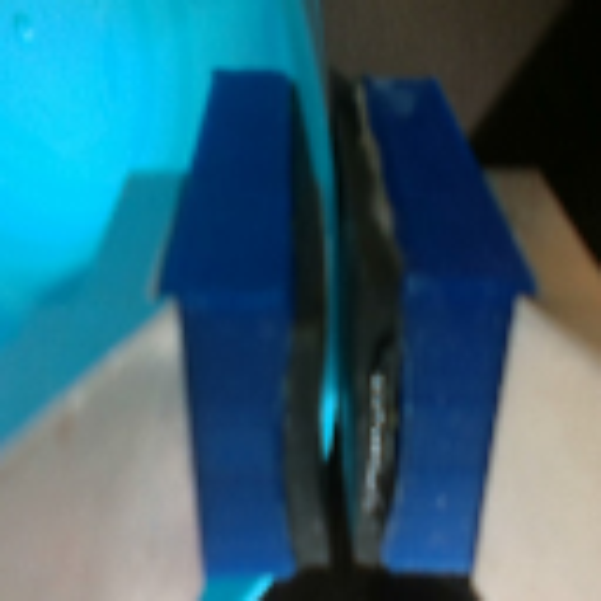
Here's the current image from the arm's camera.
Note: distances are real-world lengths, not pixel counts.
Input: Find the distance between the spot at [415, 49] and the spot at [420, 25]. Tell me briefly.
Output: They're about 1.3 cm apart.
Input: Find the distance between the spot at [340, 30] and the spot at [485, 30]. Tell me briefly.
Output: They're about 11.1 cm apart.
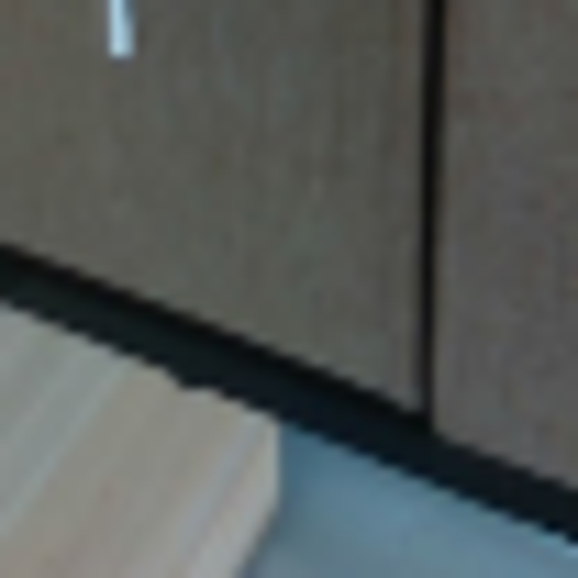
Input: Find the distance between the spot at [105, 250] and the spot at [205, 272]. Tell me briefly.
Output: They're about 4.5 cm apart.
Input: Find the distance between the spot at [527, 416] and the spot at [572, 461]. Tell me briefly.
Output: They're about 1.6 cm apart.
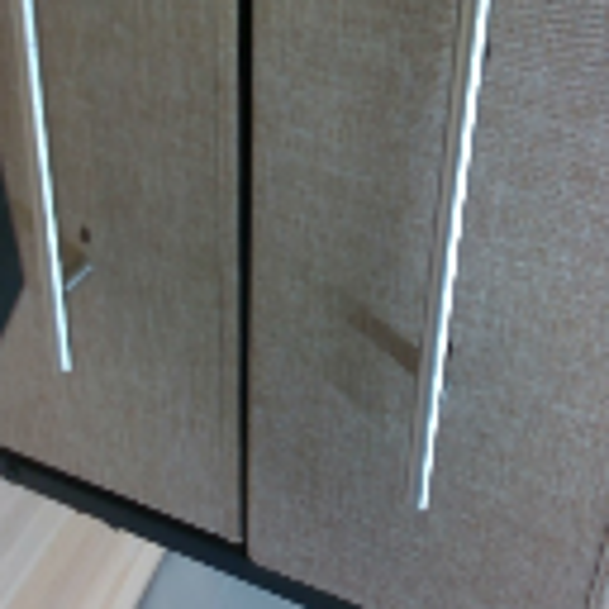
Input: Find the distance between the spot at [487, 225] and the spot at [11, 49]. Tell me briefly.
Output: They're about 24.4 cm apart.
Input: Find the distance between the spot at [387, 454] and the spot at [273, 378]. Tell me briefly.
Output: They're about 6.4 cm apart.
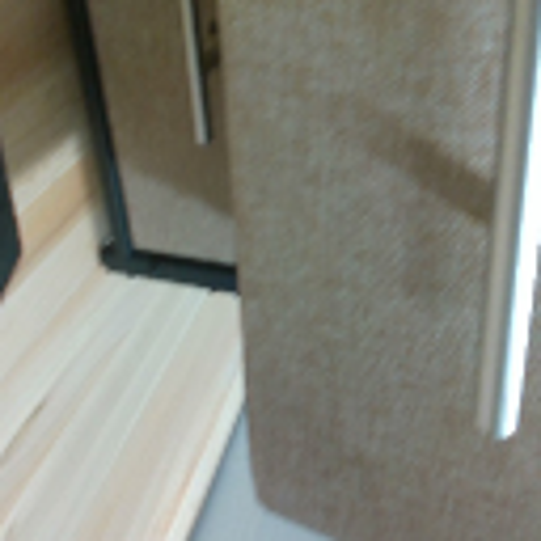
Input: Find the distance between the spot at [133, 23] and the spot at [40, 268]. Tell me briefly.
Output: They're about 15.6 cm apart.
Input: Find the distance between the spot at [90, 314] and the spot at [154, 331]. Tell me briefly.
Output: They're about 10.4 cm apart.
